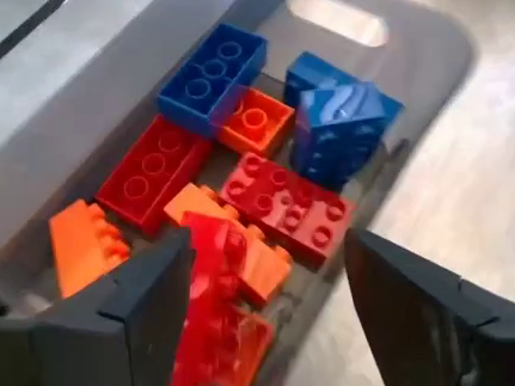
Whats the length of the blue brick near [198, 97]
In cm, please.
6 cm.
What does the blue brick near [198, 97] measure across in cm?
3 cm.
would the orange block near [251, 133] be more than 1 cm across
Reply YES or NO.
YES.
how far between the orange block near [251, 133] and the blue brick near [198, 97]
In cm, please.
4 cm.
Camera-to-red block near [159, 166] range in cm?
21 cm.
